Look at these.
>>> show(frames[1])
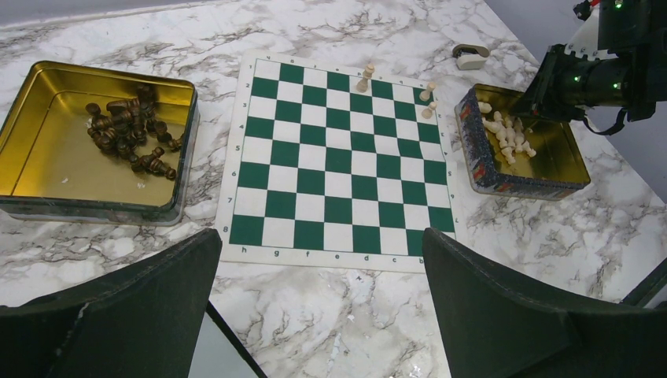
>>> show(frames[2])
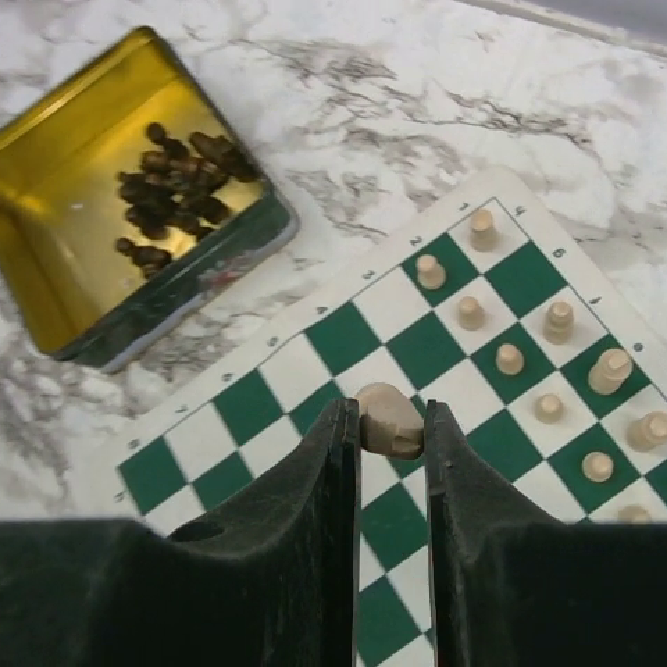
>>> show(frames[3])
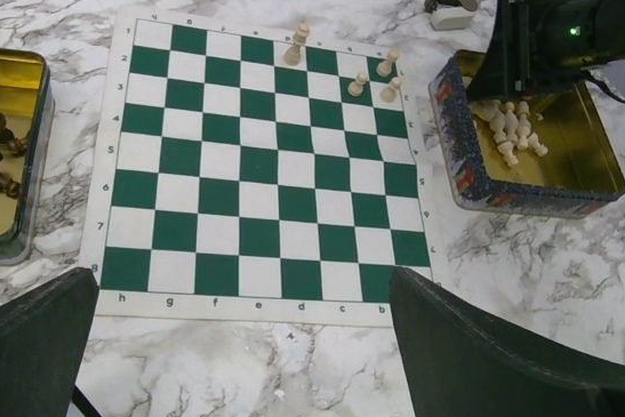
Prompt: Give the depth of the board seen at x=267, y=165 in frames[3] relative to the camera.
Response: That's 18.8 inches.

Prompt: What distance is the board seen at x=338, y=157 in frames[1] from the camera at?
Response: It's 18.9 inches away.

